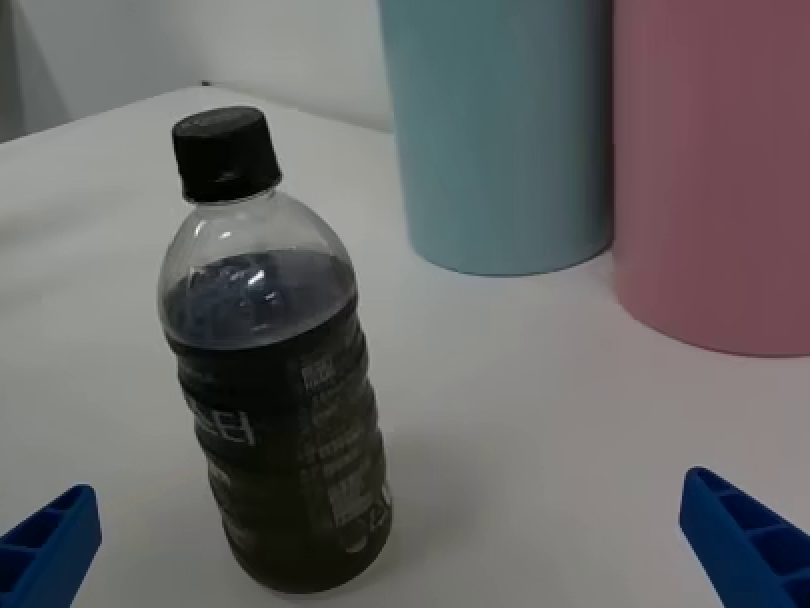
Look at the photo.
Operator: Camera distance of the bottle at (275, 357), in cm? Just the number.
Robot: 25.1
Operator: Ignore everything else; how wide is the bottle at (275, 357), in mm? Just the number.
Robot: 64
